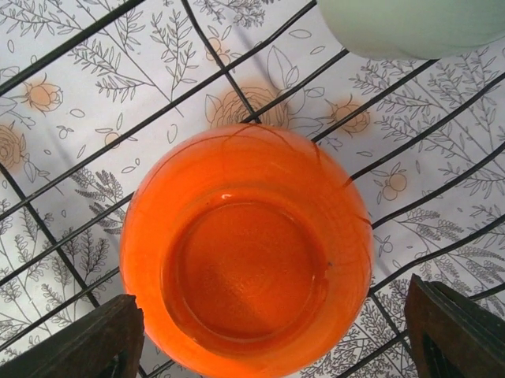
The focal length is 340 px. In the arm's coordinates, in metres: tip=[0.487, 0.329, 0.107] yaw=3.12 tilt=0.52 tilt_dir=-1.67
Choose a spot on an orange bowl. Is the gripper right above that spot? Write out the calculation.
Orange bowl: pixel (247, 238)
Spot straight below the gripper: (272, 298)
Gap right in the picture ≈ -0.008 m
Gap up in the picture ≈ 0.021 m
Picture right, in the arm's axes = (cos(yaw), sin(yaw)) = (cos(3.12), sin(3.12)) = (-1.000, 0.022)
Picture up, in the arm's axes = (-sin(yaw), cos(yaw)) = (-0.022, -1.000)
Move = gap right * picture right + gap up * picture up = -0.008 * (-1.000, 0.022) + 0.021 * (-0.022, -1.000) = (0.008, -0.021) m
New position = tip + move = (0.487, 0.329) + (0.008, -0.021) = (0.495, 0.308) m
Distance to move = sqrt(0.008^2 + (-0.021)^2) = 0.022 m
Lined up (within 0.02 m)? 0.022 >= 0.02, so no
